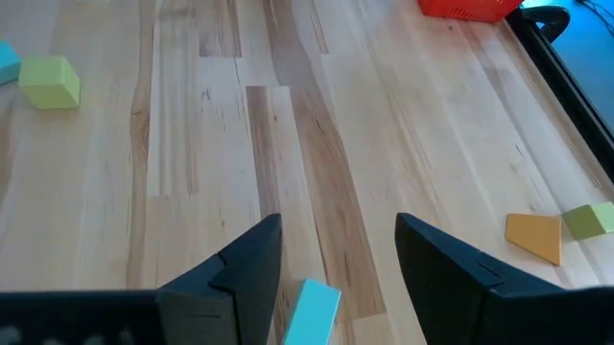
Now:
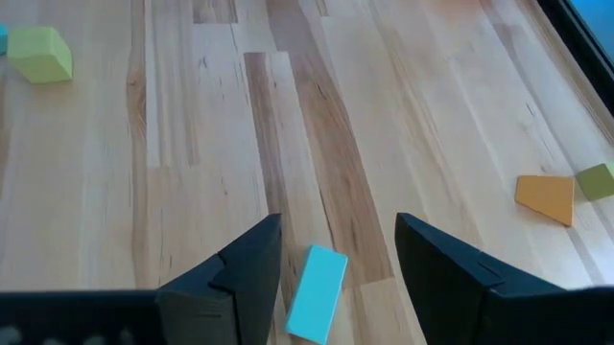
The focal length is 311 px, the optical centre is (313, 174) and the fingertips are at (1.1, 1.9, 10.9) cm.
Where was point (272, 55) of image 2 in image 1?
[274, 89]
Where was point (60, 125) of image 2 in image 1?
[63, 150]
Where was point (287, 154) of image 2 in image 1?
[284, 186]
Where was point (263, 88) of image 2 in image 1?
[263, 121]
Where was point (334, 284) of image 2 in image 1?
[328, 315]
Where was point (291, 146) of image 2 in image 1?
[288, 178]
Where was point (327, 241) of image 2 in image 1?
[321, 275]
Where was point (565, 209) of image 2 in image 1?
[553, 248]
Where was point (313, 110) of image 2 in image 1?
[311, 144]
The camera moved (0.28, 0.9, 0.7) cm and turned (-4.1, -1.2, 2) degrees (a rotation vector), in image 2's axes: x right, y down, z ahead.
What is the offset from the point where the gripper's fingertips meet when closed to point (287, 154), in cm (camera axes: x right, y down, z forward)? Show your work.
In image 1: (284, 186)
Lens distortion: small
Without the rotation = (284, 186) rotated by (4.1, 1.2, -2) degrees = (291, 165)
Disparity in y = 165 - 154 = 11 px
Pixels from centre = 165 - 174 = -9 px
Depth = (focal length * move down - pixels from centre * move ahead) / disparity = (311 * 0.9 - (-9) * 0.7) / 11 = (279.9 - (-6.3)) / 11 = 286.2 / 11 = 26.0 cm
Right of the camera = (x - centre x) * depth / focal length = (287 - 313) * 26.0 / 311 = -2.2 cm
Down from the camera = (y - centre y) * depth / focal length = (154 - 174) * 26.0 / 311 = -1.7 cm
Offset = (right, down, depth) - fingertips = (-2.2, -1.7, 26.0) - (1.1, 1.9, 10.9) = (-3.3, -3.6, 15.1) cm
If I closed now, would that point be between the fingertips? no
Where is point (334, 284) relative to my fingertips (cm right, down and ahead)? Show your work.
In image 1: (328, 315)
Lens distortion: small
Without the rotation = (328, 315) rotated by (4.1, 1.2, -2) degrees = (338, 288)
Disparity in x = 338 - 334 = 4 px, too small to triangulate
Depth ≈ 21.8 cm
Right of the camera = (x - centre x) * depth / focal length = (334 - 313) * 21.8 / 311 = 1.5 cm
Down from the camera = (y - centre y) * depth / focal length = (284 - 174) * 21.8 / 311 = 7.7 cm
Offset = (right, down, depth) - fingertips = (1.5, 7.7, 21.8) - (1.1, 1.9, 10.9) = (0.4, 5.8, 10.9) cm
If I closed now, would that point be between the fingertips? no
